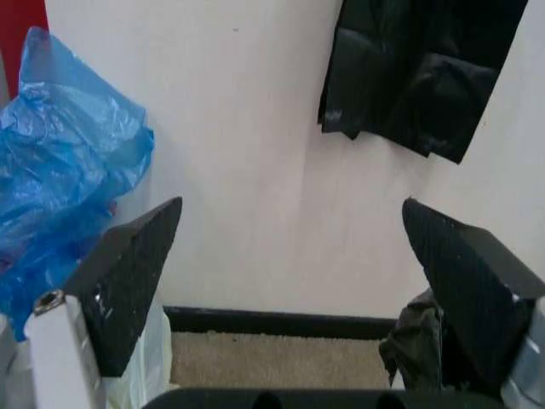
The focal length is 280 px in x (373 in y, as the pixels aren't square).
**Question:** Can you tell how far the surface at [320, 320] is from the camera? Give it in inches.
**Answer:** 26.9 in

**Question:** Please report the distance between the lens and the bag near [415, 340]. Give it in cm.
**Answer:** 33.9 cm

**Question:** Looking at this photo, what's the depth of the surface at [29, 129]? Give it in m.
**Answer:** 0.346 m

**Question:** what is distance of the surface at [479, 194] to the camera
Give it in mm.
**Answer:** 607 mm

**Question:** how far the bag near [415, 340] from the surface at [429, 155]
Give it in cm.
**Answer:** 33.5 cm

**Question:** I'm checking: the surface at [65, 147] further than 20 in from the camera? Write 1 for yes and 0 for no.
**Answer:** 0

